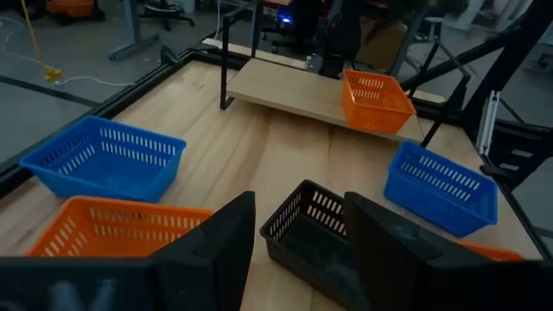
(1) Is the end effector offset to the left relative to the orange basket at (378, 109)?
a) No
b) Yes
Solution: b
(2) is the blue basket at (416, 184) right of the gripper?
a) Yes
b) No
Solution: a
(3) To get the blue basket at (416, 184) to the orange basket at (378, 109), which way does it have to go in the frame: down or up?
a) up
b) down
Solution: a
